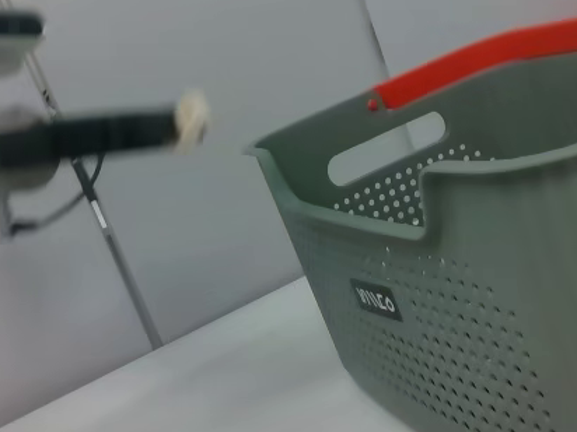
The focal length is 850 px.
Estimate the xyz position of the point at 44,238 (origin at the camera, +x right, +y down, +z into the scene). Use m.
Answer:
(-0.249, 0.023, 0.860)

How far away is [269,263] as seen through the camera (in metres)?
0.94

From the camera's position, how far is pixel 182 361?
84.2 centimetres

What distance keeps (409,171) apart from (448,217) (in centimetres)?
31.8

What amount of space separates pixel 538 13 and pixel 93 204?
0.47 m

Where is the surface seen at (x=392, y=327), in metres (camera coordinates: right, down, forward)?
(0.062, 0.066, 0.508)

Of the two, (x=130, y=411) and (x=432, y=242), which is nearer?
(x=432, y=242)

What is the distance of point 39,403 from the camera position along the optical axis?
88.4 cm

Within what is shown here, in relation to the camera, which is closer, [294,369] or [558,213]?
[558,213]

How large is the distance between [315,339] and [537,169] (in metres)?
0.46

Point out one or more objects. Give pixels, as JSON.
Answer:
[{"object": "white block", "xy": [193, 112]}]

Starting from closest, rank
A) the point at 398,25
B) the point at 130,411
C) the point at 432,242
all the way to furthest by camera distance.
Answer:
1. the point at 432,242
2. the point at 130,411
3. the point at 398,25

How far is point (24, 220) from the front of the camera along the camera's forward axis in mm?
851

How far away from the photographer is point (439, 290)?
431mm

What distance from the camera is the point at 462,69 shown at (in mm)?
705

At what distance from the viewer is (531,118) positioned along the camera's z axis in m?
0.70

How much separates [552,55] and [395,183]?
0.512 ft

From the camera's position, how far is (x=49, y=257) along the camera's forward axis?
86.5 cm
